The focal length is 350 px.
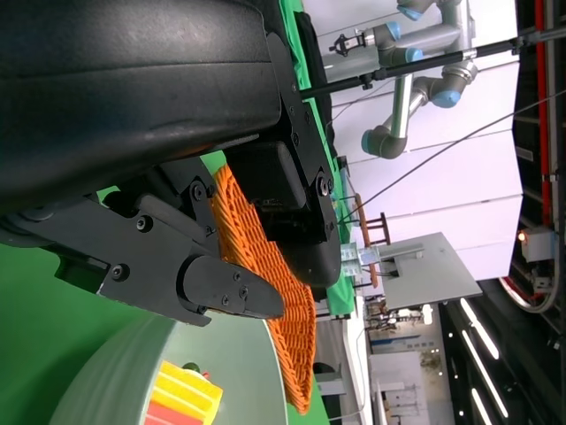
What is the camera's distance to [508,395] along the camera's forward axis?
206.30 inches

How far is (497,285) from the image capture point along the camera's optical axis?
17.735 ft

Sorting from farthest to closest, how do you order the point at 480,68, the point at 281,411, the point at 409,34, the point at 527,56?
the point at 527,56 → the point at 480,68 → the point at 409,34 → the point at 281,411

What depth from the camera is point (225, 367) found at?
0.298m

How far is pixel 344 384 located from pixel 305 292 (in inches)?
34.78

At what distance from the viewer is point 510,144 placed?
6.093 feet

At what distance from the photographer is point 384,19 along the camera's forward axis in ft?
5.260

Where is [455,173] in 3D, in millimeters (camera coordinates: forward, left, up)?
(1972, -954, 232)

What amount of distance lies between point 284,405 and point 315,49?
1.178 metres

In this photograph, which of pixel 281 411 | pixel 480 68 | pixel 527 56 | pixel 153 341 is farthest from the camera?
pixel 527 56

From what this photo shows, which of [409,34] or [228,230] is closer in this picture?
[228,230]

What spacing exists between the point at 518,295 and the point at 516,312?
31.6 cm

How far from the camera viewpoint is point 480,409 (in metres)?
5.329

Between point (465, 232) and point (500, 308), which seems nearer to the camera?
point (465, 232)

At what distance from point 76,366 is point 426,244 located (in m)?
1.683

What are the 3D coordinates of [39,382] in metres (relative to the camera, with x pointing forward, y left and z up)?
(0.191, 0.141, -0.095)

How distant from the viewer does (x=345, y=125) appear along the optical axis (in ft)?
6.116

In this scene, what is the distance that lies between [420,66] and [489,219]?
5.525ft

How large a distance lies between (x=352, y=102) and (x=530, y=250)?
4217 mm

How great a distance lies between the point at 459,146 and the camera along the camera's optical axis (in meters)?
1.884

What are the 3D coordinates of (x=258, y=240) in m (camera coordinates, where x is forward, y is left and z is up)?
(0.490, 0.043, -0.038)

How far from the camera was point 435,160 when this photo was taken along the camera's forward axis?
1.940 metres

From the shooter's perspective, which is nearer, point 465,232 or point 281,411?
point 281,411
